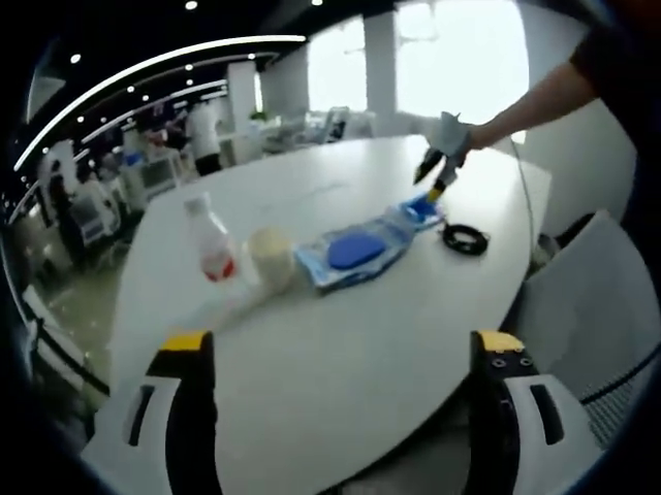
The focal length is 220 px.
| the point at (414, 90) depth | 2.2m |
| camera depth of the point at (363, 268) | 0.4m |
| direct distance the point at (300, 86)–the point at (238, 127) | 1.7m |
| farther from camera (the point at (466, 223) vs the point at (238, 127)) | the point at (238, 127) |
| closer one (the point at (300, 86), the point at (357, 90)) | the point at (357, 90) |
